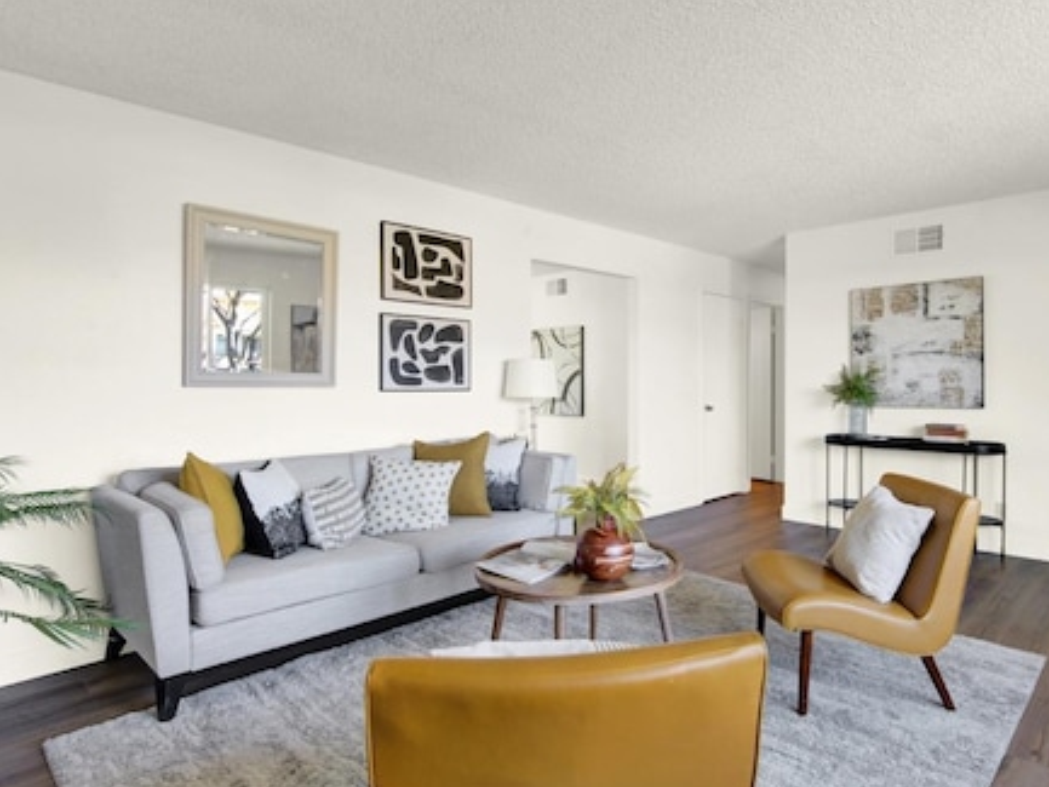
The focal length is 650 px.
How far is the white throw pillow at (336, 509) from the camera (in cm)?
296.7
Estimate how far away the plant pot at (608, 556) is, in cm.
243.8
